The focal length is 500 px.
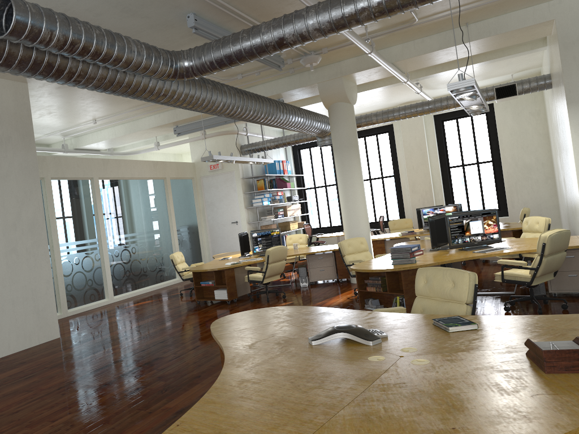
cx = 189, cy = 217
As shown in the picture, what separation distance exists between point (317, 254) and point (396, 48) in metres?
4.32

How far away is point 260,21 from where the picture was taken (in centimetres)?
724

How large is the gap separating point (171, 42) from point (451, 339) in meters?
5.94

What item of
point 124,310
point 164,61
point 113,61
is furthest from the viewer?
point 124,310

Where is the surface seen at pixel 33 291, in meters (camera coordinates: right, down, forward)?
(-2.59, 1.24, 8.31)

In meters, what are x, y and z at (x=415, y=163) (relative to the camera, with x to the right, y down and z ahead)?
(6.94, -1.64, 15.36)

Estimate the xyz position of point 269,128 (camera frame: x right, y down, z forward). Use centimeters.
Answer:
(271, -297, 1682)

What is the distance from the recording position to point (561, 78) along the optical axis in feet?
26.8

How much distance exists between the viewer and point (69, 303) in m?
11.0

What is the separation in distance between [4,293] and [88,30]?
4784 mm

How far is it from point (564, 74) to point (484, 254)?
3560 millimetres

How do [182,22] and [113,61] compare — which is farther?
[182,22]

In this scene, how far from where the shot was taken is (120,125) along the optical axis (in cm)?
1309

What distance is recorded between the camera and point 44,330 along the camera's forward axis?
27.7 feet

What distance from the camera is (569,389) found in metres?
2.24

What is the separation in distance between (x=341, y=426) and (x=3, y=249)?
6819 mm

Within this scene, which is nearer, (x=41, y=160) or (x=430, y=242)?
(x=430, y=242)

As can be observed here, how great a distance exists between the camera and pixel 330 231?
685 inches

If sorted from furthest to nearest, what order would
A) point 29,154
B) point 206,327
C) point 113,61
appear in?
point 29,154 > point 206,327 > point 113,61

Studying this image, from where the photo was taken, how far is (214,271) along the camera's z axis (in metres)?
9.87

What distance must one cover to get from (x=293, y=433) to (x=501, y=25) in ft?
29.0

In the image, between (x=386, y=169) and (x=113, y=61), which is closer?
(x=113, y=61)

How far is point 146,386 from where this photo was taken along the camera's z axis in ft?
17.7
